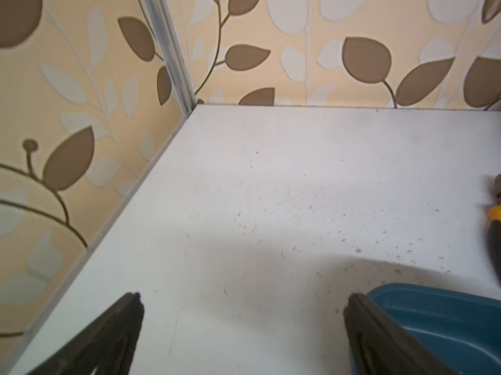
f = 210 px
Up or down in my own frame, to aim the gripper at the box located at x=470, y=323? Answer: Down
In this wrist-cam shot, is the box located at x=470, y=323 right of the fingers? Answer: Yes
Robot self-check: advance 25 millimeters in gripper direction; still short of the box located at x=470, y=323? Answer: Yes
